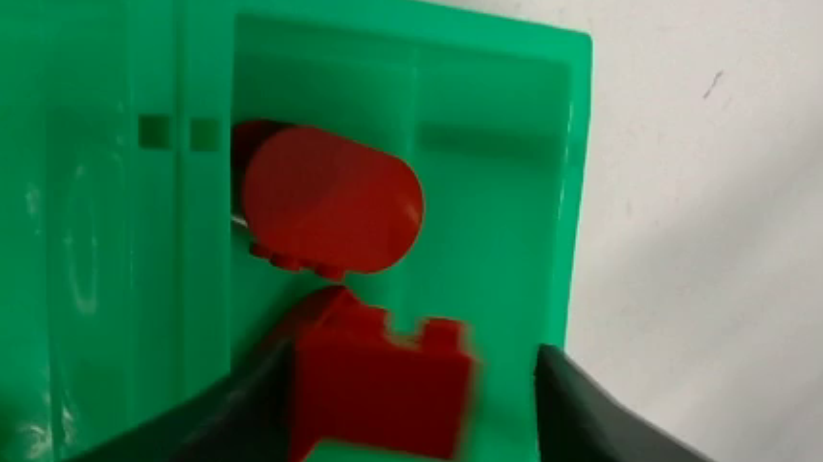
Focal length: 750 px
Could you estimate how far the blurred red brick is from the fingertips of the gripper?
1.2 cm
